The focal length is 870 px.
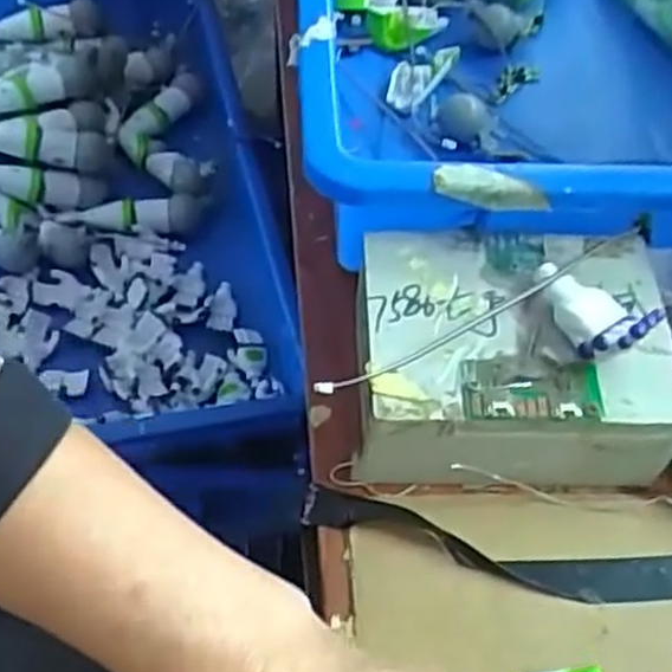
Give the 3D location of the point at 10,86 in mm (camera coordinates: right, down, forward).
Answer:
(-299, -228, 815)

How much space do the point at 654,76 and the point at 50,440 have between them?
0.423m

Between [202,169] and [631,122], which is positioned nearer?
[631,122]

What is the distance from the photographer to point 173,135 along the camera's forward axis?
879mm

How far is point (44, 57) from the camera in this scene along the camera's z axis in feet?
2.836

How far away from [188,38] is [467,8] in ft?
1.633

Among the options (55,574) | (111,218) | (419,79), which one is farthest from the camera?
(111,218)

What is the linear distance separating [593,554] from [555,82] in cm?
29.6

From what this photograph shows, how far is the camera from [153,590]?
25.2 cm

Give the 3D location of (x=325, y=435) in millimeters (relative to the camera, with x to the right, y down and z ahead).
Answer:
(-4, 42, 367)

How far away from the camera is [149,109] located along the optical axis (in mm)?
886

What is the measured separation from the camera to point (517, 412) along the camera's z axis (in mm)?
316

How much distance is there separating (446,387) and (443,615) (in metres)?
0.085

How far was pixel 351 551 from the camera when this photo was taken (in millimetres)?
336

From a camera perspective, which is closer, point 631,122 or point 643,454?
point 643,454

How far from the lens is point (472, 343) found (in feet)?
1.095

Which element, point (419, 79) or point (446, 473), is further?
point (419, 79)

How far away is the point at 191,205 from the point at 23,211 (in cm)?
14.8

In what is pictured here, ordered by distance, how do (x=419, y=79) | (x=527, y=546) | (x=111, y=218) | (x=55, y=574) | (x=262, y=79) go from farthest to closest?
(x=262, y=79)
(x=111, y=218)
(x=419, y=79)
(x=527, y=546)
(x=55, y=574)

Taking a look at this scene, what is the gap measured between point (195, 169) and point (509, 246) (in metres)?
0.521

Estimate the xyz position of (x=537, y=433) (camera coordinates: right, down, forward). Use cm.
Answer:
(7.5, 3.6, 32.3)

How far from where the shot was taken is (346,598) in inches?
12.97

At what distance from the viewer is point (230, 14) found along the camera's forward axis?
1.209 m
